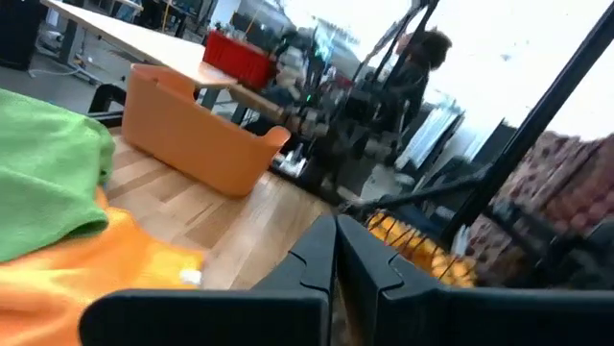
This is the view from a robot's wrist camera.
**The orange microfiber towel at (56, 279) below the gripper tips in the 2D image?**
Yes.

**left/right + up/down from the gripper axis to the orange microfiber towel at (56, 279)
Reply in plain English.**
Shift it 19.5 cm to the left and 9.2 cm down.

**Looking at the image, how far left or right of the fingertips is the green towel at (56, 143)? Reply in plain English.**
22.5 cm to the left.

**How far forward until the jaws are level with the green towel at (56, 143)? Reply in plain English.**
Around 15.6 cm to go.

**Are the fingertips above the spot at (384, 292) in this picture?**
Yes.

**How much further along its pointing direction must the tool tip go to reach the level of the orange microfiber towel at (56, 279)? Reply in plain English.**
Approximately 8.8 cm.

